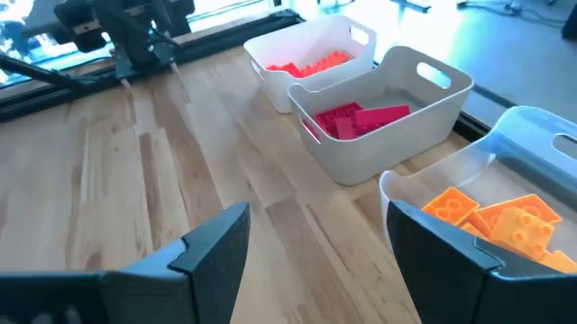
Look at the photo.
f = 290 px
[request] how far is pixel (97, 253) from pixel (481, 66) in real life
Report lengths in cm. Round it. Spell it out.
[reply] Two hundred forty-two centimetres
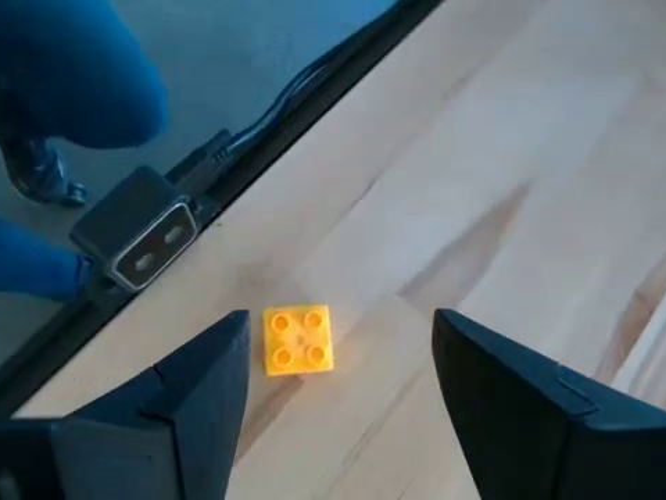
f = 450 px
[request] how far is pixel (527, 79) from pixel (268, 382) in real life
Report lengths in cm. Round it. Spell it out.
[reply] Twenty-six centimetres
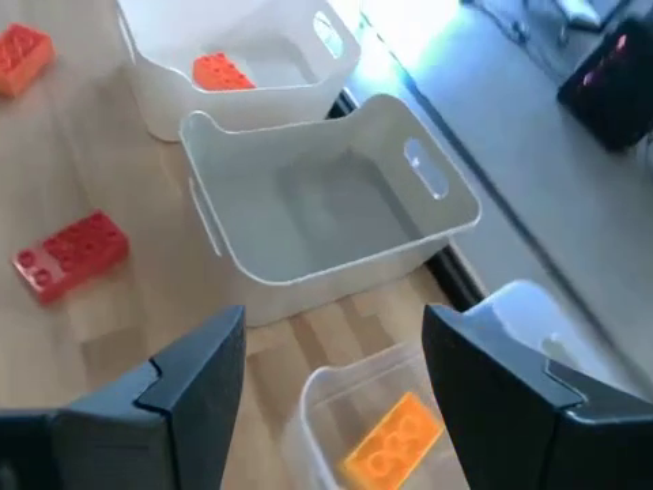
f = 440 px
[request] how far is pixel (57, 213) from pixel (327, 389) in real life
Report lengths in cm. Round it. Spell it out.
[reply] Twenty-three centimetres
